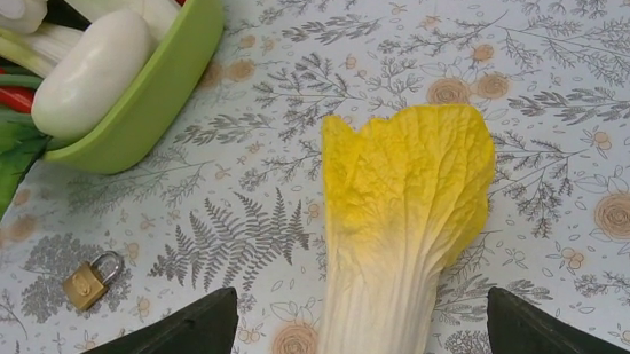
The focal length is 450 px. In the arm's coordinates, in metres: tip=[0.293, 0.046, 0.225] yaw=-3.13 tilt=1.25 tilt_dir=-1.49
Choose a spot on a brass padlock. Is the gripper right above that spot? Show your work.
Brass padlock: at (85, 286)
Spot straight below the gripper: (410, 352)
Offset right in the image: about -0.303 m
Offset up in the image: about 0.071 m
Image right, in the arm's axes = (cos(yaw), sin(yaw)) = (cos(-3.13), sin(-3.13)) = (-1.000, -0.012)
Image up, in the arm's axes = (-sin(yaw), cos(yaw)) = (0.012, -1.000)
Move = offset right * image right + offset up * image up = -0.303 * (-1.000, -0.012) + 0.071 * (0.012, -1.000) = (0.304, -0.067) m
Target = tip + move = (0.293, 0.046) + (0.304, -0.067) = (0.597, -0.021) m
Distance to move = sqrt(0.304^2 + (-0.067)^2) = 0.311 m
Lined up (within 0.02 m)? 0.311 >= 0.02, so no
